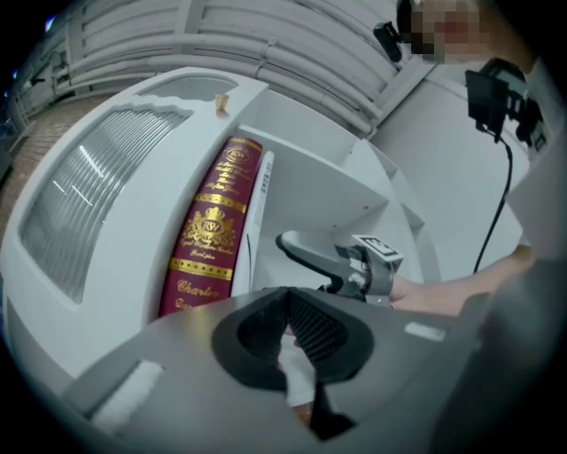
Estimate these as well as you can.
- Estimate the camera's range to pixel (237, 159). In m, please. Round it.
- approx. 0.14 m
- Locate a red book with one point.
- (213, 230)
- As seen in the photo, which lies farther from the camera: pixel (318, 281) or pixel (375, 282)?
- pixel (318, 281)
